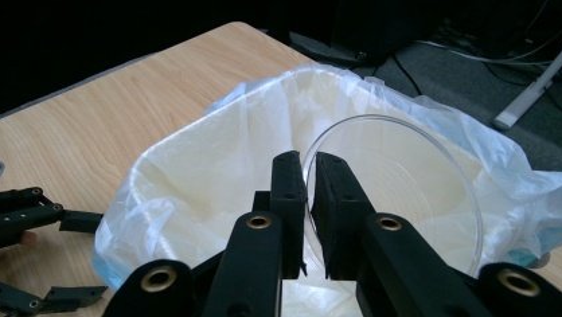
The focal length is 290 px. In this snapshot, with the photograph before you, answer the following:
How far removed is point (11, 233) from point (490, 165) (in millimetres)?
338

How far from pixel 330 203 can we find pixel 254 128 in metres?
0.132

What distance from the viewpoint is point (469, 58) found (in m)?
1.631

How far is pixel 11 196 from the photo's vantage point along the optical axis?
0.237 meters

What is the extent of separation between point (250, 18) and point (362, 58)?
0.630 meters

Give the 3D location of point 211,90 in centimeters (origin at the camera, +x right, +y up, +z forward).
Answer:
(-10.2, 10.0, 43.1)

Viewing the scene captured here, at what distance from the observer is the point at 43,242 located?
0.283 m

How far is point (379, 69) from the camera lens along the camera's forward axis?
156.9cm

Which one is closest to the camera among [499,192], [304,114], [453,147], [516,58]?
[499,192]

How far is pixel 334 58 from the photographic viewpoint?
1.542 metres

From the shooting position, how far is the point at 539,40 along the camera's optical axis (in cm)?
144.0

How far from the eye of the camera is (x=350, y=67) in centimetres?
155.9

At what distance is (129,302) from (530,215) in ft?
0.530

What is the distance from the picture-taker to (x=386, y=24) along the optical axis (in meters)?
1.394

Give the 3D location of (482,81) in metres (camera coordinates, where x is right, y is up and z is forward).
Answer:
(1.042, 0.401, 1.500)

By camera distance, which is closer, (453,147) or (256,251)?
(256,251)

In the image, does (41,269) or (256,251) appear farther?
(41,269)

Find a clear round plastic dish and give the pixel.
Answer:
(401, 191)
